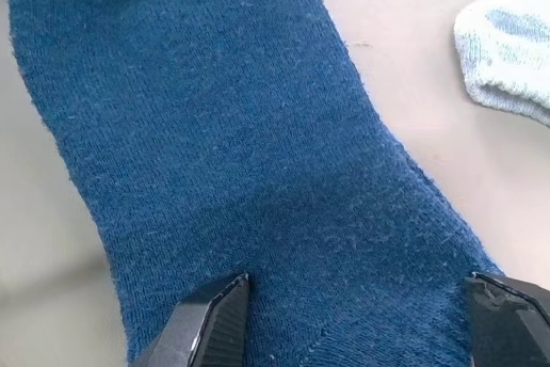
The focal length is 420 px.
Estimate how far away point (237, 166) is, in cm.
10.5
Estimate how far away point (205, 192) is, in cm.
10.2
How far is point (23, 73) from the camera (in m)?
0.107
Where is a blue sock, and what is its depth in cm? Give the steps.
Location: (225, 145)
Edge pixels: (118, 291), (423, 175)
Size in pixels = sqrt((423 - 118)^2 + (291 - 175)^2) = 326 px
Real size: about 8.1 cm
Depth = focal length * real size / size in pixels = 420 * 8.1 / 326 = 10.4 cm
